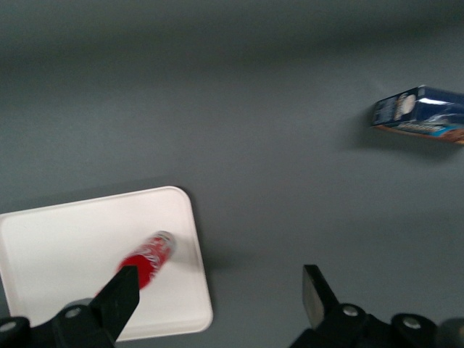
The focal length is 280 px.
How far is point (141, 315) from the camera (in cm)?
51.3
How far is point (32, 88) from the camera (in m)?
0.486
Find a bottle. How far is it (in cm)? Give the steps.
Location: (156, 249)
Edge pixels: (138, 246), (161, 267)
Span in pixels = sqrt((161 - 138)^2 + (267 - 246)^2) = 31 px
Real span ≈ 4.6 cm
Distance = focal length * real span / span in pixels = 280 * 4.6 / 31 = 41.5 cm
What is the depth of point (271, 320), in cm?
49.7
